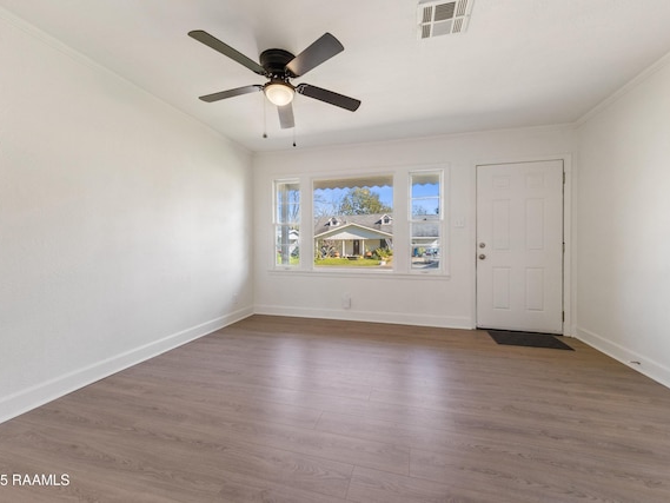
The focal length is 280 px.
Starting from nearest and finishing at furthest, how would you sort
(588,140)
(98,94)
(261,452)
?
(261,452), (98,94), (588,140)

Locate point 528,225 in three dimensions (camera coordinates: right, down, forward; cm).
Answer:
(247, -33, 345)

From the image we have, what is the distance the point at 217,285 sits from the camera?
12.3 feet

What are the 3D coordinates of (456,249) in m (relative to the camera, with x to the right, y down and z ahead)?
(1.66, -0.03, 3.70)

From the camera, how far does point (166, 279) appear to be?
9.89ft

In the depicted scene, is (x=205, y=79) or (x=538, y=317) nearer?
(x=205, y=79)

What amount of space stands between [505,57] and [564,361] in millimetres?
2760

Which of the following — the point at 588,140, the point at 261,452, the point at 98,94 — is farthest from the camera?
the point at 588,140

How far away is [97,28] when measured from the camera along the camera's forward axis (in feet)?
6.35

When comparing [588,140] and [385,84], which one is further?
[588,140]

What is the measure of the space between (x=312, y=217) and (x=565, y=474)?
12.3 feet

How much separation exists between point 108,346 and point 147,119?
2.15 metres

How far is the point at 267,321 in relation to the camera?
13.5 feet

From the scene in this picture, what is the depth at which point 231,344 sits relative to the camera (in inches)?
124

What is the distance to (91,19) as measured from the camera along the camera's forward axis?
1.86 metres

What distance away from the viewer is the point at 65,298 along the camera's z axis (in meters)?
2.15

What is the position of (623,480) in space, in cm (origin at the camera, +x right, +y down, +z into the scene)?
(136, 108, 127)

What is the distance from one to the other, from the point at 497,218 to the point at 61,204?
441cm

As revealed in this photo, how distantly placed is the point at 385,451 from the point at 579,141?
3.98 meters

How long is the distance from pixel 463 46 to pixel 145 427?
11.0 feet

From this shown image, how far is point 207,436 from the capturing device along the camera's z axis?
1629mm

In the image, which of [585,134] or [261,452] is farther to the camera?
[585,134]

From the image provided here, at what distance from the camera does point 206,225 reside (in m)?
3.57
